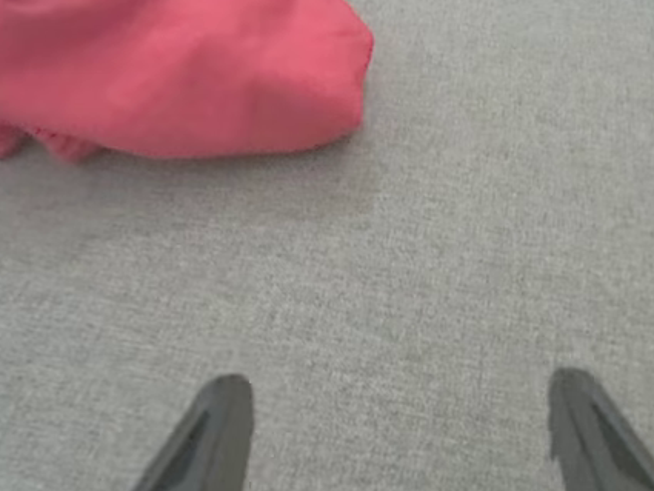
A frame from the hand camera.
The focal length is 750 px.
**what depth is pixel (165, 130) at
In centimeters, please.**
20.6

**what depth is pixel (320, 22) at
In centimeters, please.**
21.6

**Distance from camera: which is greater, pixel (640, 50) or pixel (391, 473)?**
pixel (640, 50)

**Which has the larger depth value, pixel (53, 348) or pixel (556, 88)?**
pixel (556, 88)

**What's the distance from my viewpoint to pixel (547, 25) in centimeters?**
30.1

